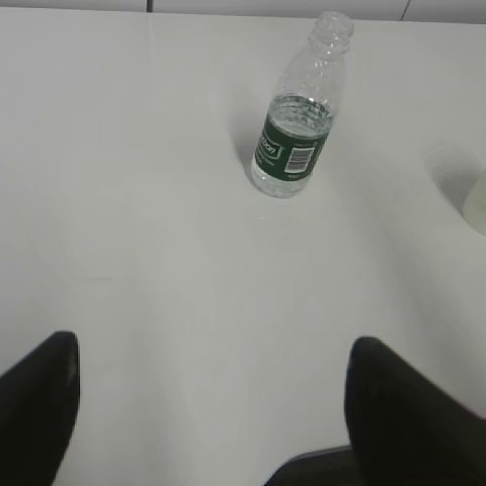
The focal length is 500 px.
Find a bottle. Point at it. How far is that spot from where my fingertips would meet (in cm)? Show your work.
Where the fingertips would meet: at (219, 357), depth ≈ 12.0 cm
Bottle: at (303, 110), depth ≈ 41.1 cm
Ahead = object depth − fingertip depth = 41.1 − 12.0 = 29.1 cm
Right of the fingertips ≈ 7.5 cm
Down from the fingertips ≈ -12.7 cm
Straight-line distance = √(ahead² + right² + down²) = √(29.1² + 7.5² + (-12.7)²) = 32.6 cm
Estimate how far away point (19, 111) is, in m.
0.513
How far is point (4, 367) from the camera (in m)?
0.340
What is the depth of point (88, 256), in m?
0.408
